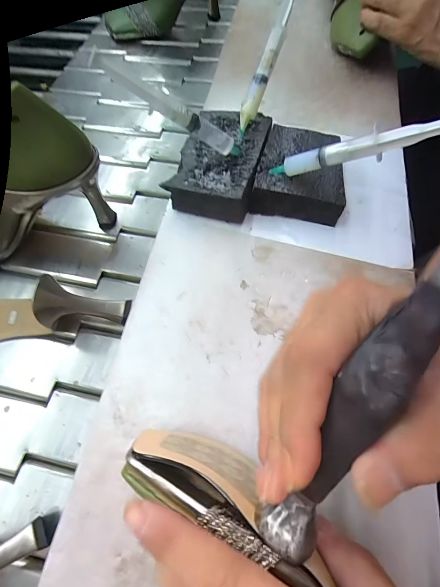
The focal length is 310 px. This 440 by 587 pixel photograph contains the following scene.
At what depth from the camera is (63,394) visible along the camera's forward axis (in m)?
0.299

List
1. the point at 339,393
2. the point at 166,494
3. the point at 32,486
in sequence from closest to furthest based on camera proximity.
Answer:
the point at 339,393 → the point at 166,494 → the point at 32,486

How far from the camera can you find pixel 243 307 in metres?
0.275

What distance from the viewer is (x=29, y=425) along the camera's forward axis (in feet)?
0.941

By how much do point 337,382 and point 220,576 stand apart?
87 millimetres

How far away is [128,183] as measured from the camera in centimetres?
41.6

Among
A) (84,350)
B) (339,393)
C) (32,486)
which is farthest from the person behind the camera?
(84,350)

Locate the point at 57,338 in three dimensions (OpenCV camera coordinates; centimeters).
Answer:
(-17.2, 4.8, 32.6)

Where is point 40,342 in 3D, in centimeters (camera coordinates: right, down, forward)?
(-18.8, 5.2, 32.1)

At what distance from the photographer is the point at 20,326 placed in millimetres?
326

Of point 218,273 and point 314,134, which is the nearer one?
point 218,273

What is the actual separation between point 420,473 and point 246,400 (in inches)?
5.53

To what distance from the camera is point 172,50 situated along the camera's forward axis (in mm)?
593

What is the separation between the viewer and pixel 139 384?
24.6cm

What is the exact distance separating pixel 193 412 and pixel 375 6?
509mm

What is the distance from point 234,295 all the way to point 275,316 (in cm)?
4.1

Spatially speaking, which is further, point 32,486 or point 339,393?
point 32,486

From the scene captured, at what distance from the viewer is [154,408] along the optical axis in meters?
0.239

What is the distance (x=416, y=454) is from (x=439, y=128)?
0.720ft

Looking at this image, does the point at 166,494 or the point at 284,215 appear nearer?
the point at 166,494

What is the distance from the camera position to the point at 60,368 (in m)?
0.309

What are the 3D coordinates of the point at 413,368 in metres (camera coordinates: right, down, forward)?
(0.072, 0.028, 0.114)

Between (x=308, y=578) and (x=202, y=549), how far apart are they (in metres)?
0.050
